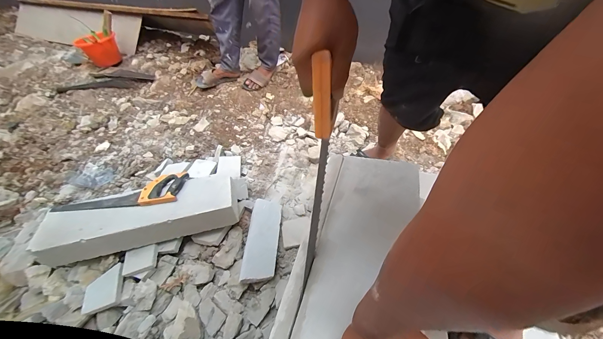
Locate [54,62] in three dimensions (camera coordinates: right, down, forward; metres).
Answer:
(-1.775, -0.774, 1.821)

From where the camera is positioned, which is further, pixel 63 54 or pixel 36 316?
pixel 63 54

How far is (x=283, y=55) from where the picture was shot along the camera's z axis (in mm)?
1678

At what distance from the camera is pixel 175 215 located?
793mm

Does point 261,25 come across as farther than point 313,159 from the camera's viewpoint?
Yes

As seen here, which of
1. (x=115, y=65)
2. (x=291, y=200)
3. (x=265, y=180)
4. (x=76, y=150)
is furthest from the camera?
(x=115, y=65)

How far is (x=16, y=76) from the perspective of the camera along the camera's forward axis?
1.748 meters

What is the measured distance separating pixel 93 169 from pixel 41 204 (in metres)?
0.225

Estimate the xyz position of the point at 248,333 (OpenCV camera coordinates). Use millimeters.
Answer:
(-154, 477, 735)

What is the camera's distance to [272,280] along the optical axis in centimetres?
83.1

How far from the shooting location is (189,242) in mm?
917

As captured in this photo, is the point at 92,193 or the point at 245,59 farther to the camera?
the point at 245,59

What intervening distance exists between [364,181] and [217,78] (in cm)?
133.6

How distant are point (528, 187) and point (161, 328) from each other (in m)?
0.986

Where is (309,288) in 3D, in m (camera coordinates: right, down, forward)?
(0.012, 0.182, 0.388)

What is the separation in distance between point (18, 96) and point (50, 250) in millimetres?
1498

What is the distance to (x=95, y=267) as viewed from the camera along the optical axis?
2.841 ft

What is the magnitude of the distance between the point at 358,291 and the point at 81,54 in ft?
8.307

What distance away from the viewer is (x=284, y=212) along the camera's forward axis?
98.4 centimetres

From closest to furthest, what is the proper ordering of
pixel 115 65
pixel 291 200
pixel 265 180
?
pixel 291 200 → pixel 265 180 → pixel 115 65

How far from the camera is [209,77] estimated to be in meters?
1.555

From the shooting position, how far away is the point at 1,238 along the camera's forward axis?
3.164 ft

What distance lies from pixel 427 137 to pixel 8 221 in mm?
1844
